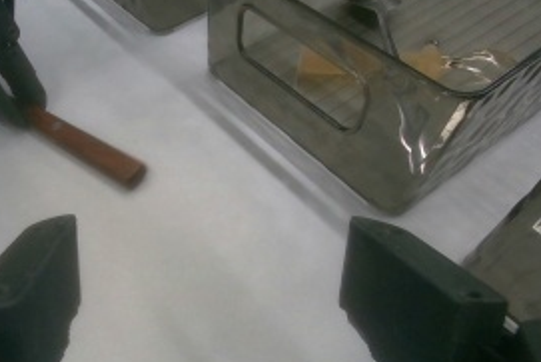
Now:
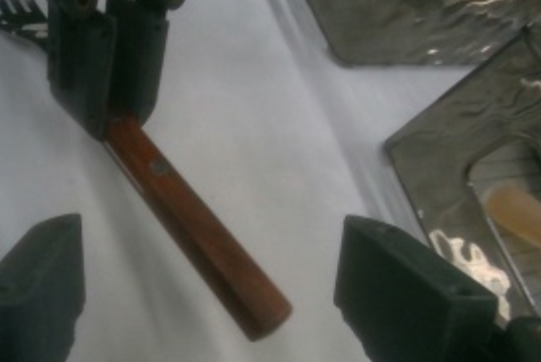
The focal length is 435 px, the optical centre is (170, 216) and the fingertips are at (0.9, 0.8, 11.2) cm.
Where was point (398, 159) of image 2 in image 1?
[223, 72]
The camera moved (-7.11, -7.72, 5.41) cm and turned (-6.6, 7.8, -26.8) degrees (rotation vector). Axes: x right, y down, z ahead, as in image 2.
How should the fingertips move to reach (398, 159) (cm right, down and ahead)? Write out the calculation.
In image 1: (223, 72)
Lens distortion: small
Corrected for the turn = (223, 72) rotated by (6.6, -7.8, 26.8) degrees = (239, 46)
Disparity in x = 239 - 398 = -159 px
Pixels from centre = 239 - 170 = 69 px
Depth = (focal length * move right - pixels from centre * move ahead) / disparity = (435 * (-7.11) - 69 * 5.41) / (-159) = (-3092.85 - 373.29) / (-159) = -3466.14 / (-159) = 21.8 cm
Right of the camera = (x - centre x) * depth / focal length = (398 - 170) * 21.8 / 435 = 11.4 cm
Down from the camera = (y - centre y) * depth / focal length = (159 - 216) * 21.8 / 435 = -2.9 cm
From the fingertips = (right, down, depth) - fingertips = (11.4, -2.9, 21.8) - (0.9, 0.8, 11.2) = (10.5, -3.7, 10.6) cm
Is that point where the fingertips would close? no
